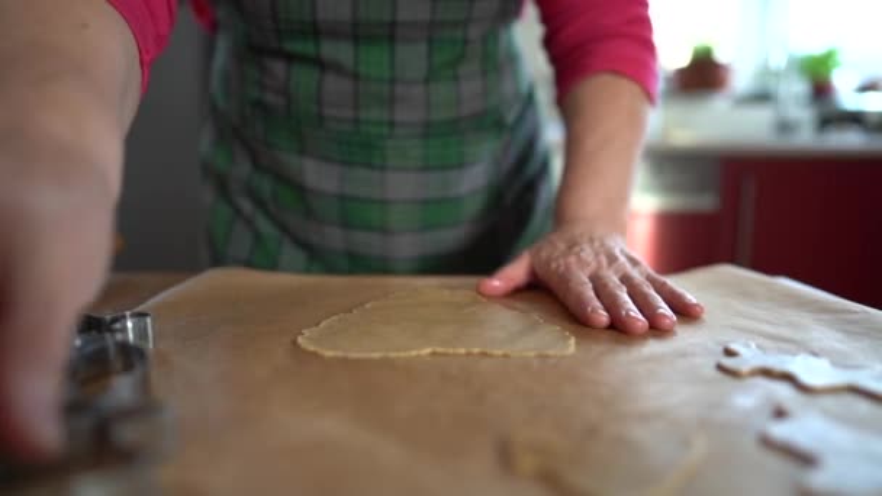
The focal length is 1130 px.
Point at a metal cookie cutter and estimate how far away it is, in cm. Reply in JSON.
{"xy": [121, 328], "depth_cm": 75.1}
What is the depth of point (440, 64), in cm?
100.8
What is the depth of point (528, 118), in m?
1.114
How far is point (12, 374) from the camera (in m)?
0.565
